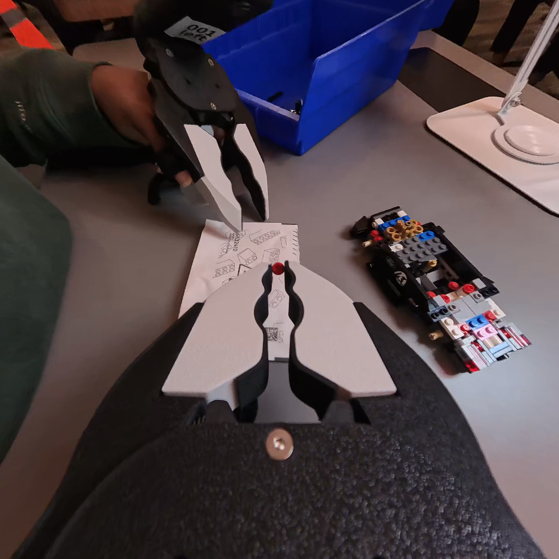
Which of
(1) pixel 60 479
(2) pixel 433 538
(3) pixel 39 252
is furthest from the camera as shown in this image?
(3) pixel 39 252

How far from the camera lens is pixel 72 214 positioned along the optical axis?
262 millimetres

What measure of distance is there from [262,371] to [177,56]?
0.242 m

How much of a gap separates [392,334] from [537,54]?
447 mm

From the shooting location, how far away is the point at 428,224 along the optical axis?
0.220 meters

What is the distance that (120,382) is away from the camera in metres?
0.065

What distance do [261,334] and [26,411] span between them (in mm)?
208

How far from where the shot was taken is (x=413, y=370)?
6.9cm

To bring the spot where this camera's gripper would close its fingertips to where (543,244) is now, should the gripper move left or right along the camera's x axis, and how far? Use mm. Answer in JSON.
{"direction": "right", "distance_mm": 265}

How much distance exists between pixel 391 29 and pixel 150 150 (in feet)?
1.071

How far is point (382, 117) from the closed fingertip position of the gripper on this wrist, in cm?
35.2

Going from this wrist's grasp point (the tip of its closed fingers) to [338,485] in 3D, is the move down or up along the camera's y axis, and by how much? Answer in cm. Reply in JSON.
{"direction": "down", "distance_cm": 4.7}

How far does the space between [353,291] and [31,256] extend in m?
0.268

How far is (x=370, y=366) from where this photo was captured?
70 mm

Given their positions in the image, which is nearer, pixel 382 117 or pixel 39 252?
pixel 39 252

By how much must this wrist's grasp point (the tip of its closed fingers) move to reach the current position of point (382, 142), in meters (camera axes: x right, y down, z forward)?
(0.142, -0.181, 0.179)

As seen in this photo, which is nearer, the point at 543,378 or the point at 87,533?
the point at 87,533

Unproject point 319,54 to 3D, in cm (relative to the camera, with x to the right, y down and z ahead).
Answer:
(7.6, -42.7, 44.4)

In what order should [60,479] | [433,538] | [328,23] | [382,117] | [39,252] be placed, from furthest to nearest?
[328,23], [382,117], [39,252], [60,479], [433,538]

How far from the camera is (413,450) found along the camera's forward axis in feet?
0.160

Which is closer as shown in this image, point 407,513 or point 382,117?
point 407,513

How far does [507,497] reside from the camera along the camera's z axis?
0.469 ft

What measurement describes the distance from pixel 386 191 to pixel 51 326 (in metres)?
0.356

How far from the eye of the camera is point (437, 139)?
0.325m

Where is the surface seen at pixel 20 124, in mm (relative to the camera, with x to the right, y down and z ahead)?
(-249, -149, 226)

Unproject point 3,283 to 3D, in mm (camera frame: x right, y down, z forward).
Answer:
(-192, 3, 163)

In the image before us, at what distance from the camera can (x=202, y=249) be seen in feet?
0.762
